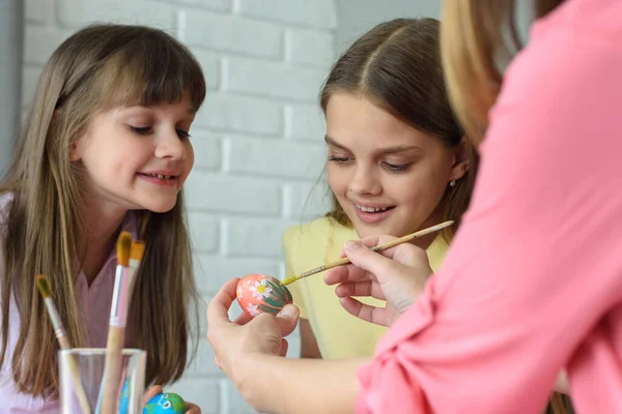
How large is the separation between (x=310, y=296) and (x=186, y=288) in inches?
10.9

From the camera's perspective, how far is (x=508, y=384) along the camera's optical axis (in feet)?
1.98

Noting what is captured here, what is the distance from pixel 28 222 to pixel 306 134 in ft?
3.27

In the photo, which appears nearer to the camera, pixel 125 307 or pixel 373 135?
pixel 125 307

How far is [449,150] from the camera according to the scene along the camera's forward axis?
4.94ft

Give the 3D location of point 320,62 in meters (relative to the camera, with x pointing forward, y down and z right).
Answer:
(2.44, -0.43, 0.03)

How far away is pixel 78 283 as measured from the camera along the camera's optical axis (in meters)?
1.66

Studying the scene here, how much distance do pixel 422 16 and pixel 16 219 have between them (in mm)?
1132

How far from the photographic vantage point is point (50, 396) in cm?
153

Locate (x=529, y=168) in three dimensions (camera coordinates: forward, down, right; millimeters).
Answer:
(565, -27, 151)

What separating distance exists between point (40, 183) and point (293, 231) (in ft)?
1.89

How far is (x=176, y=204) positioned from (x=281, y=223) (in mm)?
598

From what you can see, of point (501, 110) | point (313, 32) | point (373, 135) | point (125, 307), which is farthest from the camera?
point (313, 32)

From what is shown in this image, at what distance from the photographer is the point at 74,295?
1570 millimetres

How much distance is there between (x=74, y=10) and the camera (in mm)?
2072

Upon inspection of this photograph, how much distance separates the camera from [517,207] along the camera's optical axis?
573mm

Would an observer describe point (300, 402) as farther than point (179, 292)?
No

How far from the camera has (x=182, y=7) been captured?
7.28 feet

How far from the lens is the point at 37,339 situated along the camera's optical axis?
1524 mm

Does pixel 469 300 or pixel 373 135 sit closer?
pixel 469 300

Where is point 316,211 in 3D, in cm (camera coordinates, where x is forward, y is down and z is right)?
(228, 1, 2)

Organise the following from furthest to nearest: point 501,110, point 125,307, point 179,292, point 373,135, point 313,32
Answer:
point 313,32
point 179,292
point 373,135
point 125,307
point 501,110

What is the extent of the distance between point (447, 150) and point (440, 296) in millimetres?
903
